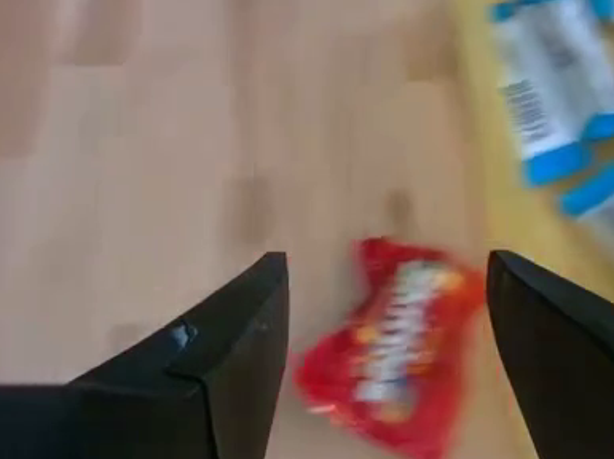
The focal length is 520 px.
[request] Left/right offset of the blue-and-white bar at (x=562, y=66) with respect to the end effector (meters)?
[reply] 0.088 meters to the right.
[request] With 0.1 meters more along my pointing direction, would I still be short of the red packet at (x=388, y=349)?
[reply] No.
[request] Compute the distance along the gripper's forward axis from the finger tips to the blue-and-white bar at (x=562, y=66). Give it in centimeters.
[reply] 15.4 centimeters.
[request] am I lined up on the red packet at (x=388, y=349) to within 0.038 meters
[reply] No.
